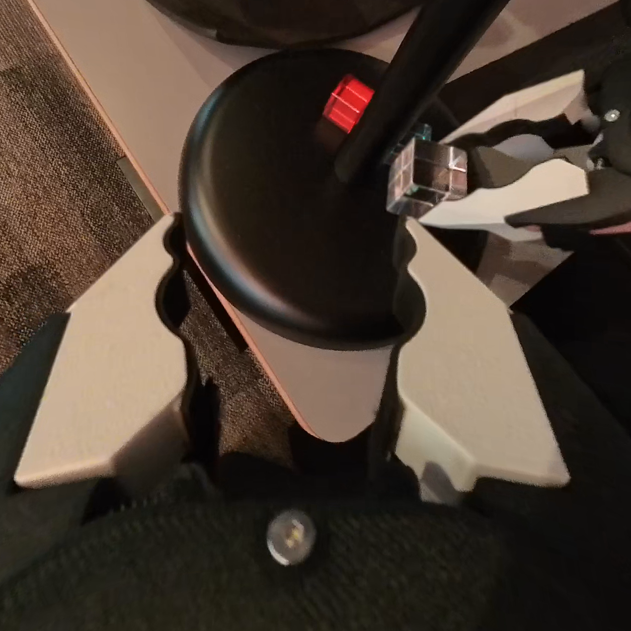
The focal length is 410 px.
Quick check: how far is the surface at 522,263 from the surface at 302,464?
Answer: 0.686 m
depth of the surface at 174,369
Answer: 0.078 m
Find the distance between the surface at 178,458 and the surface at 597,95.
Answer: 0.255 m
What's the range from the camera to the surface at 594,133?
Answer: 0.224 m
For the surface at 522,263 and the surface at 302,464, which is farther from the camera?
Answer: the surface at 302,464
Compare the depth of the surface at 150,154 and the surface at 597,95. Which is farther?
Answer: the surface at 150,154
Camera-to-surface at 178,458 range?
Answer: 0.074 m
